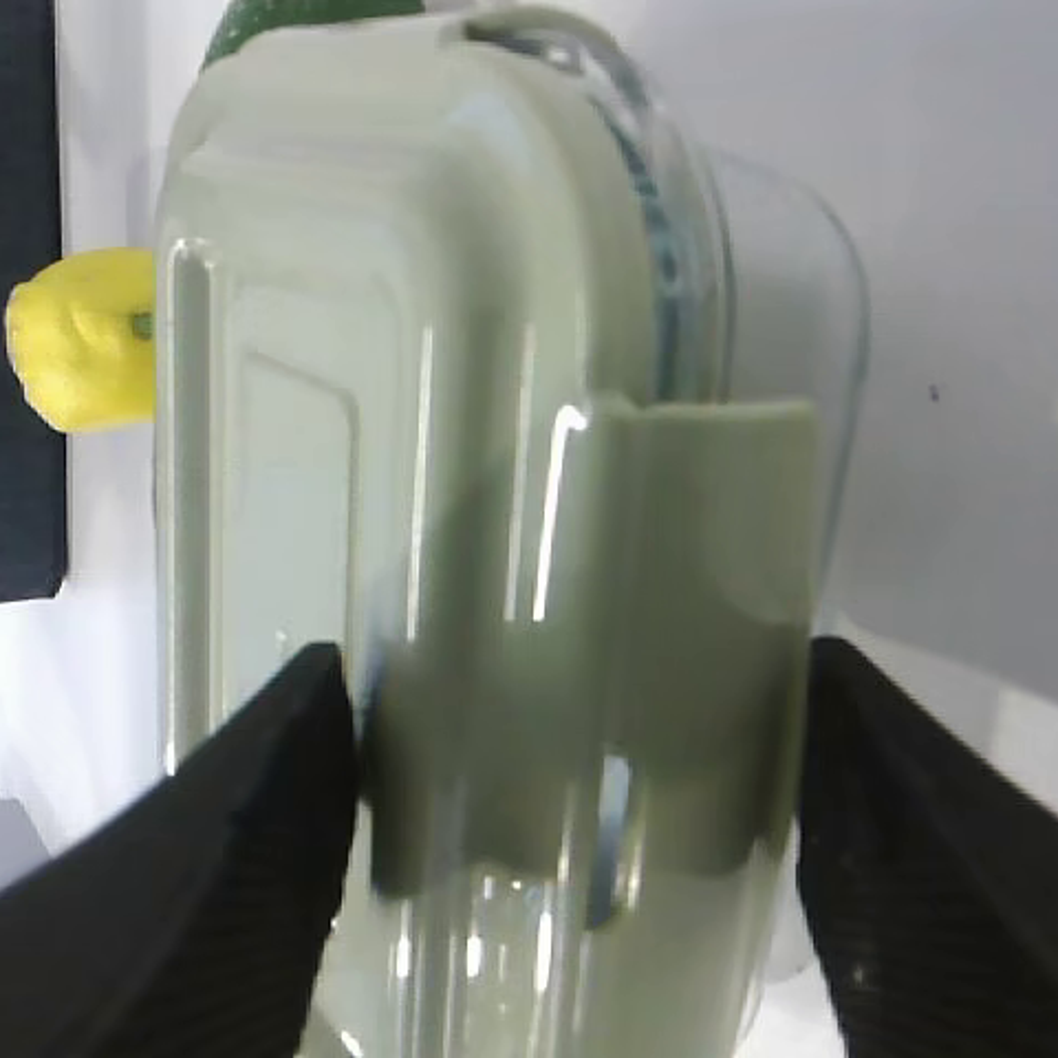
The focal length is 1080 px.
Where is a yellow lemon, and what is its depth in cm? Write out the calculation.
Pixel: (82, 318)
Opposite edges: (79, 254), (79, 430)
Size in pixels = 430 − 254 = 176 px
True size ≈ 4.5 cm
Distance from the camera = focal length × true size / size in pixels = 1080 × 4.5 / 176 = 27.6 cm
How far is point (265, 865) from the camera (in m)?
0.086
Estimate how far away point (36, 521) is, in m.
0.408
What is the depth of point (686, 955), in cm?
10.9
